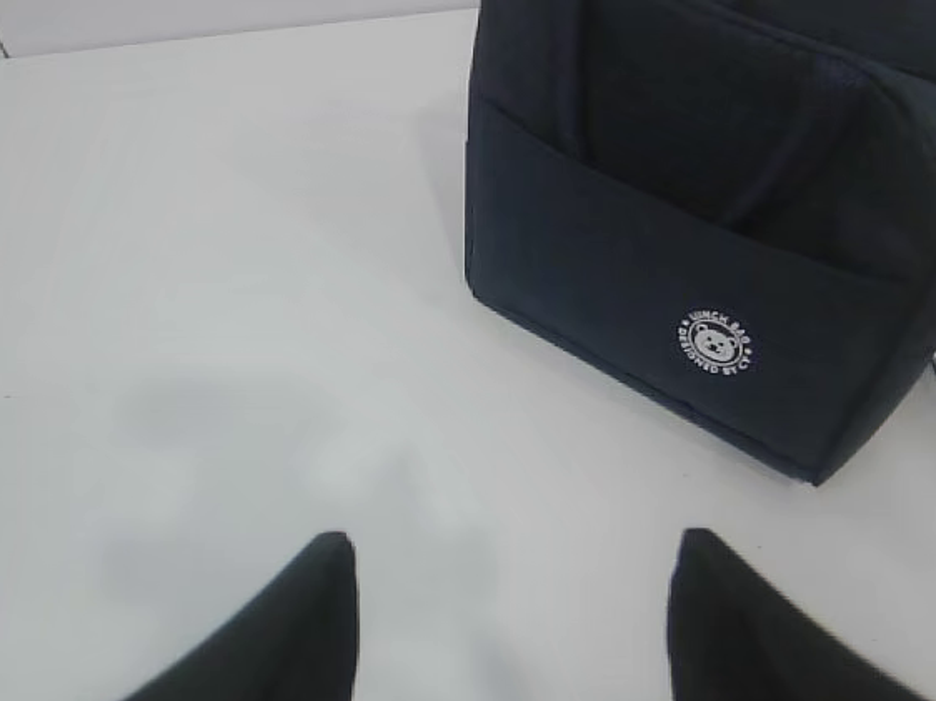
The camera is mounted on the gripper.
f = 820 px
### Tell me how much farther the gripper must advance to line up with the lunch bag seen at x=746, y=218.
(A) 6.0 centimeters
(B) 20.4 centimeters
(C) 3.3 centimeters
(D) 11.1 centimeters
B

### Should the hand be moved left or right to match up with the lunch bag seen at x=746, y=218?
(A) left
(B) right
B

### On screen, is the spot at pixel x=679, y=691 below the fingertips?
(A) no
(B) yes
B

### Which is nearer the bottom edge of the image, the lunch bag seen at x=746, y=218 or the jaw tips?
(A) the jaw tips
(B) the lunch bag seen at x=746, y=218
A

